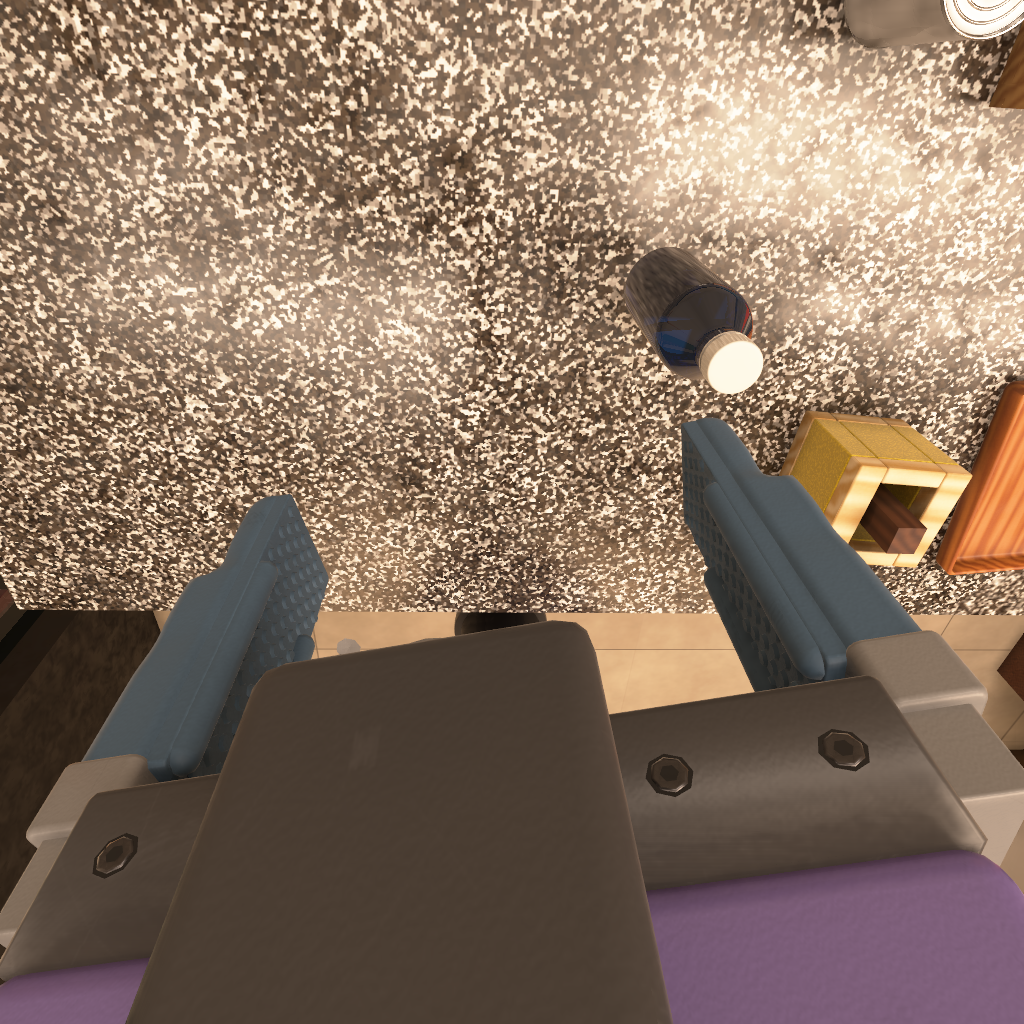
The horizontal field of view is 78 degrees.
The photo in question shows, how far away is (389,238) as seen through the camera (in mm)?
492

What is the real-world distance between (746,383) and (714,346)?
31mm

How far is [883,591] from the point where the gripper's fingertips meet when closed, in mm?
90

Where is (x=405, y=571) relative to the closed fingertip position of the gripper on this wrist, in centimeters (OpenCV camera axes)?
(-11.2, 6.7, 52.6)

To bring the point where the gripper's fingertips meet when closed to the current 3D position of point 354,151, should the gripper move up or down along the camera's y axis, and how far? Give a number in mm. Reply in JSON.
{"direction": "up", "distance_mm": 262}

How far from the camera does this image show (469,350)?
54.6 cm

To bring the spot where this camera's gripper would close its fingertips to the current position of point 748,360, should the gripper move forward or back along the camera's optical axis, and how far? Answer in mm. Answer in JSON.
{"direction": "forward", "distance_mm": 214}

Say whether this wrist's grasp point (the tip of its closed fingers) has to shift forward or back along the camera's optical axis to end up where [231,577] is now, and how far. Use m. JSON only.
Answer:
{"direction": "back", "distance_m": 0.032}

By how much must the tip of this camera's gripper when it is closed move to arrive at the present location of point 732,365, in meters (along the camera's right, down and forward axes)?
(0.137, -0.086, 0.216)

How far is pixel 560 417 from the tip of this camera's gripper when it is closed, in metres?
0.441

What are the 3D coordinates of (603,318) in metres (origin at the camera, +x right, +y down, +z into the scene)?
(0.078, -0.166, 0.536)

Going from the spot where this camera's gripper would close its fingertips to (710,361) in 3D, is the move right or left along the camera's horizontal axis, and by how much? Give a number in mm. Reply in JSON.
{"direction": "right", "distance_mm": 123}

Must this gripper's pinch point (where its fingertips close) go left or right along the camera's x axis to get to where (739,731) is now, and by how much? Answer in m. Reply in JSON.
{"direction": "right", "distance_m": 0.029}

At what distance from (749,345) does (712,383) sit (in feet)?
0.096

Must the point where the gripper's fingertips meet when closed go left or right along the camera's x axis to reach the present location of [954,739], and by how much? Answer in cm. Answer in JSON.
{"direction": "right", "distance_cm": 5.7}

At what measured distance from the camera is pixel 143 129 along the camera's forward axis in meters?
0.444

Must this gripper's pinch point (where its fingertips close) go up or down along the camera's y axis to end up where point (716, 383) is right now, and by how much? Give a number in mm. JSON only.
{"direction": "up", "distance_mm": 76}

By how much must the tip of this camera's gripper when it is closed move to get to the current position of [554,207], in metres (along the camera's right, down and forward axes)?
(0.038, -0.234, 0.327)

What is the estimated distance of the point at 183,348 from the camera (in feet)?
1.751

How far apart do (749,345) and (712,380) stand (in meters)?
0.028
